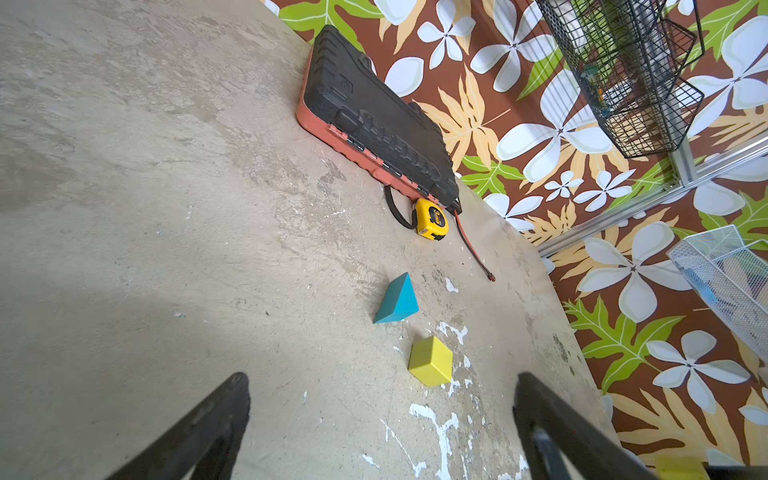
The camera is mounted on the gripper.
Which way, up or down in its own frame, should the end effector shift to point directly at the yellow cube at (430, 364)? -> It's down in the gripper's frame.
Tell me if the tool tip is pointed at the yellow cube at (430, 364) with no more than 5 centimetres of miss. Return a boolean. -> False
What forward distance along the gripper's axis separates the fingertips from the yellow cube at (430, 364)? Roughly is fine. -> 0.11 metres along the approach axis.
